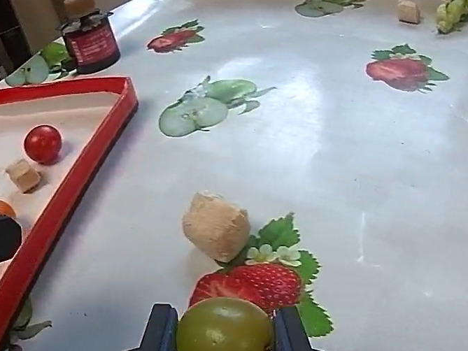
teleop here, will the beige chunk at <216, 225> fit between the pads at 19 millimetres open? Answer: no
Give me the range from the camera to the red-rimmed tray. [millimetres] Roughly is fine. Write numbers in words. Answer: four hundred fifteen millimetres
Determine whether the beige chunk at <216, 225> or the green grape-like fruit at <224, 338> is closer to the camera. Answer: the green grape-like fruit
how far away is the red tomato at <41, 143> from the beige chunk at <216, 225>
[millimetres] Roughly is fine. Write numbers in words. Answer: one hundred eighty-six millimetres
How far is the green grape-like fruit at <224, 338> away from the red-rimmed tray at <6, 121> in millimetres? Roughly is fine. Write numbers in words. Answer: four hundred millimetres
